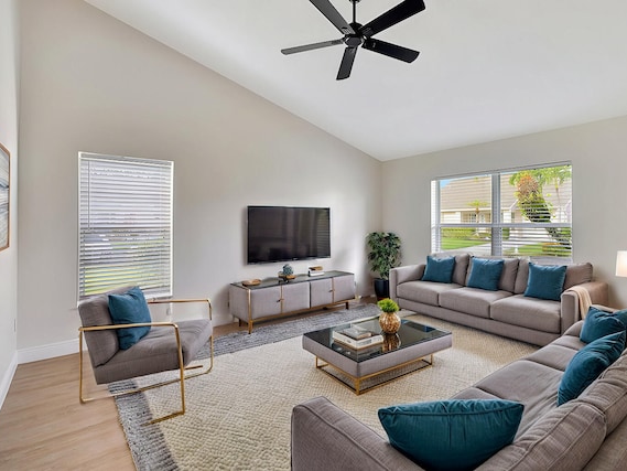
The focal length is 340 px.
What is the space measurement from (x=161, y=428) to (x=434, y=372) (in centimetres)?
225

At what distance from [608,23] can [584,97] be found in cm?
110

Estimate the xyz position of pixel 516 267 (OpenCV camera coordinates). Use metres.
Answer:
(2.58, 0.41, 4.43)

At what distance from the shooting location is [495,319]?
3905 mm

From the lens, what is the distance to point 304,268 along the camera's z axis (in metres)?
5.37

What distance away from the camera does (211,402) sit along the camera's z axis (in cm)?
262

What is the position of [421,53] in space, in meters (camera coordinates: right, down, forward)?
(1.06, -1.80, 3.42)

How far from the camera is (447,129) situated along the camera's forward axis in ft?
15.8

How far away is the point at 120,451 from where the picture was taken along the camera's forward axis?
6.86ft

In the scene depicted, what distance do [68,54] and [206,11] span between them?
60.0 inches

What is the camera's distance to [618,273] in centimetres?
336

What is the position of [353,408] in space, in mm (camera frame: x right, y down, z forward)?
(289, 1270, 2532)

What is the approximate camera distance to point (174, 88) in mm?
4197

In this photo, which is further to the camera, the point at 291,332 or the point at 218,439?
the point at 291,332

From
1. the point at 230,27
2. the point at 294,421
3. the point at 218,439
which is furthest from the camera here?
the point at 230,27

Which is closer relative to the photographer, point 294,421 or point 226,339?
point 294,421

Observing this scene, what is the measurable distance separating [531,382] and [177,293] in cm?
366

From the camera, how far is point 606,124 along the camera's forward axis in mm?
3943

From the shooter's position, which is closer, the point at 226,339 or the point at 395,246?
the point at 226,339

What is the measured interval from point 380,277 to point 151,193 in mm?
3972

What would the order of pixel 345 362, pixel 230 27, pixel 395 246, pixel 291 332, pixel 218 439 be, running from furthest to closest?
pixel 395 246 → pixel 291 332 → pixel 230 27 → pixel 345 362 → pixel 218 439

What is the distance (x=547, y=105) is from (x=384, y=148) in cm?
244

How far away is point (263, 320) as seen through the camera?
470 centimetres
